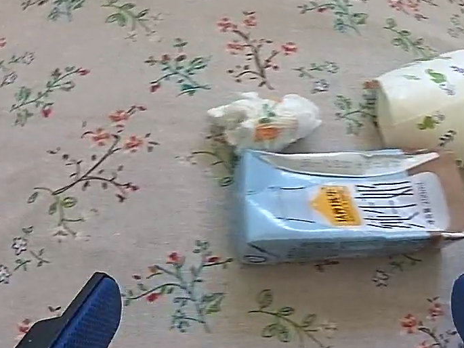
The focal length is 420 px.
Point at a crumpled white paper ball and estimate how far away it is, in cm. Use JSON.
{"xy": [265, 121], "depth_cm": 21.1}
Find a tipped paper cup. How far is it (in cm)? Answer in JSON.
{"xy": [445, 111], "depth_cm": 23.1}
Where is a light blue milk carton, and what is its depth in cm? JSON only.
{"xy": [336, 216], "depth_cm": 19.5}
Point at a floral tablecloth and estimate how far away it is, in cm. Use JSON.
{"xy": [32, 101], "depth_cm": 21.4}
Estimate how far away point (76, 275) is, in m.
0.183
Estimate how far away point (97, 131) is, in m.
0.217
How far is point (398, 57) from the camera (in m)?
0.288
